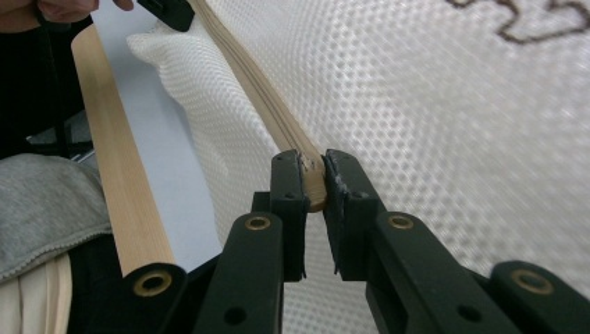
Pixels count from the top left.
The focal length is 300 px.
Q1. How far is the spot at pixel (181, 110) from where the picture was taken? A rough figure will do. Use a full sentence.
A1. Relative to the camera, the spot at pixel (181, 110) sits at a depth of 11 inches.

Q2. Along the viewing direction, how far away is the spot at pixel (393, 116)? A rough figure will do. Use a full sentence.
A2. The spot at pixel (393, 116) sits 5 inches from the camera.

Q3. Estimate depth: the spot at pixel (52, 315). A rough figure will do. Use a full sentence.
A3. Relative to the camera, the spot at pixel (52, 315) sits at a depth of 9 inches.

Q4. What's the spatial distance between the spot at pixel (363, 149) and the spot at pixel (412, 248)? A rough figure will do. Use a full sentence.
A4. The vector from the spot at pixel (363, 149) to the spot at pixel (412, 248) has a length of 2 inches.

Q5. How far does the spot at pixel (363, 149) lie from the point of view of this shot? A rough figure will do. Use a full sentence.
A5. The camera depth at the spot at pixel (363, 149) is 5 inches.

